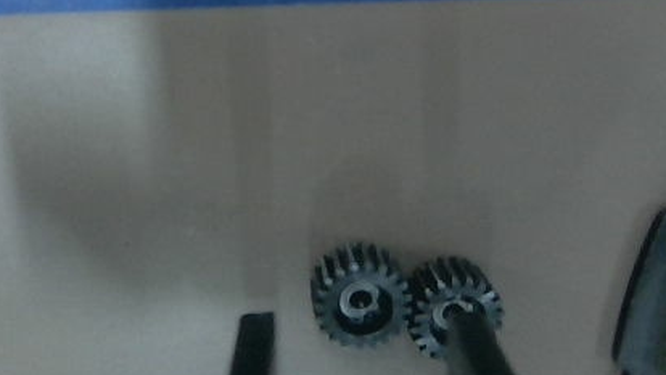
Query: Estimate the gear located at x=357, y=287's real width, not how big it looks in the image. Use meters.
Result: 0.023 m
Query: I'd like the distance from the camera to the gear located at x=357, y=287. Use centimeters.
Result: 18.2 cm
